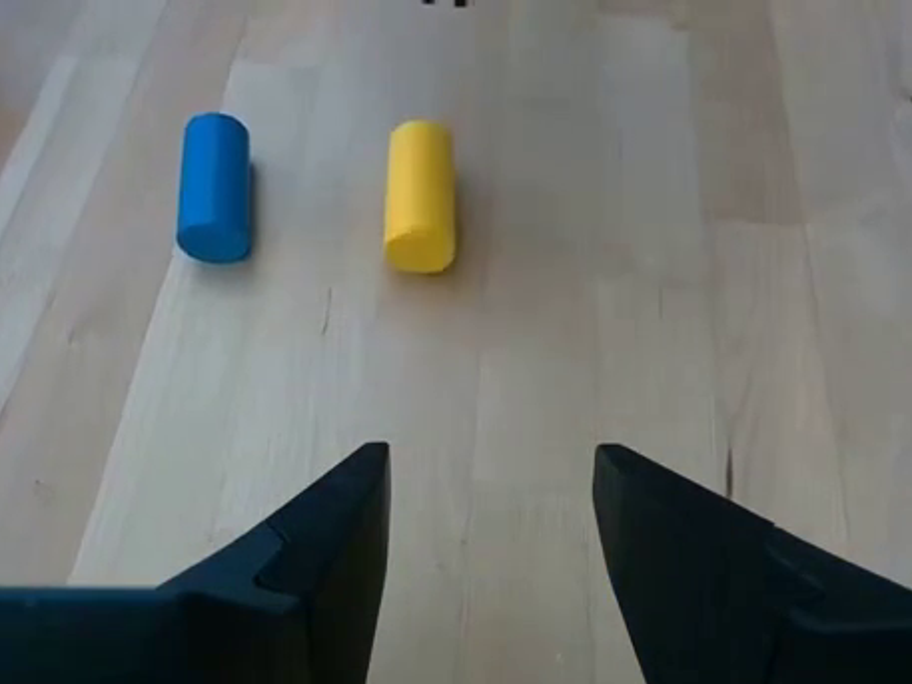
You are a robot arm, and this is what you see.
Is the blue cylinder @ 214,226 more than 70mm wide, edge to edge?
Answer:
No.
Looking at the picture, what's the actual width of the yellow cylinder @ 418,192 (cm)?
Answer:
2.7cm.
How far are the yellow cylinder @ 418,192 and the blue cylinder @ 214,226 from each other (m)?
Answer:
0.084m.
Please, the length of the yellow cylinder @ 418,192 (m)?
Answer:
0.068m.
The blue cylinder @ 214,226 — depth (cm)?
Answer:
26.0cm.
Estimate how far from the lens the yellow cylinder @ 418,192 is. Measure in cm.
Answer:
26.5cm.
